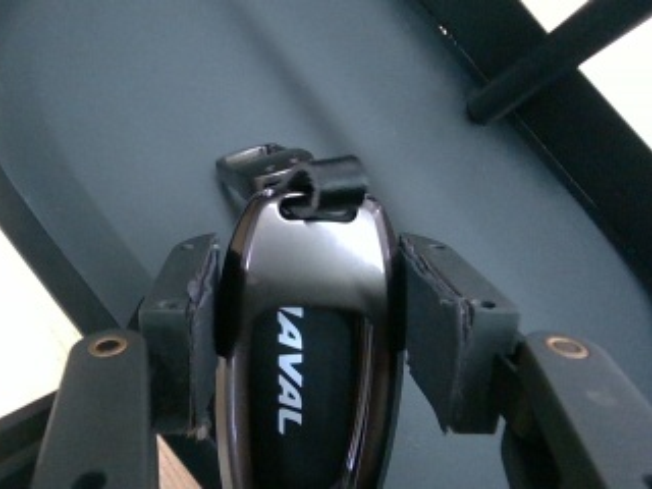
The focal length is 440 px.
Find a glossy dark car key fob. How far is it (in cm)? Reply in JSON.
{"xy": [308, 320], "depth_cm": 8.2}
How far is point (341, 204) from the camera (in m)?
0.083
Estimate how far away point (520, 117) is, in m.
0.154
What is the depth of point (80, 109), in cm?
14.8
